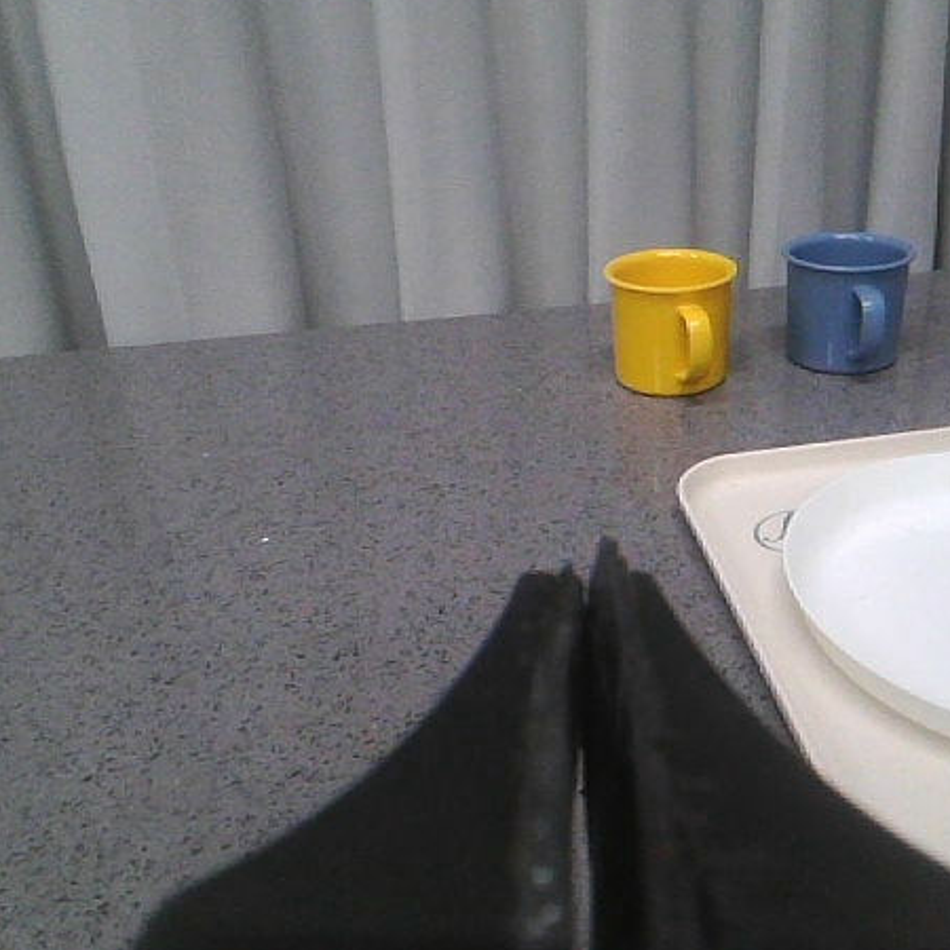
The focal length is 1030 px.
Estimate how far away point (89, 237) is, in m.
0.677
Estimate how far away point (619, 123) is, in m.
0.704
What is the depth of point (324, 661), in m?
0.384
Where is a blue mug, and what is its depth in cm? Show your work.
Pixel: (845, 277)
Opposite edges: (788, 302), (902, 302)
Size in pixels = 902 - 788 = 114 px
True size: about 6.5 cm
Depth = focal length * true size / size in pixels = 1030 * 6.5 / 114 = 58.7 cm
